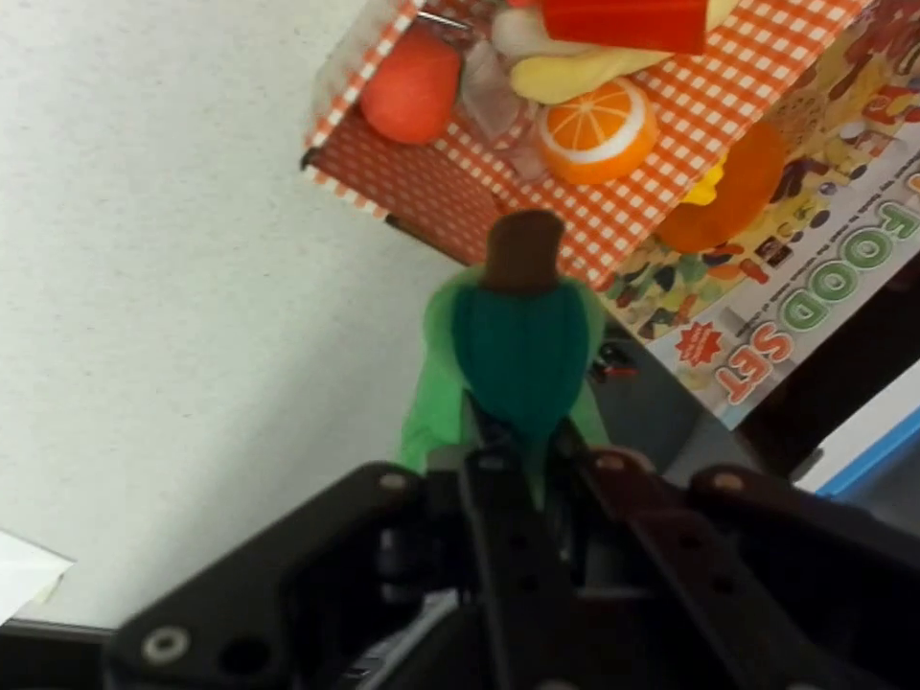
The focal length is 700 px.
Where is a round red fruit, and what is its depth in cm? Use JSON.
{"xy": [410, 86], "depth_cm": 32.7}
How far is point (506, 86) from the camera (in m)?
0.370
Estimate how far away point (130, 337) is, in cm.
42.5
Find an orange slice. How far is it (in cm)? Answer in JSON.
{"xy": [599, 131], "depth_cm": 34.9}
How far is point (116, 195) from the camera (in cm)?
37.1
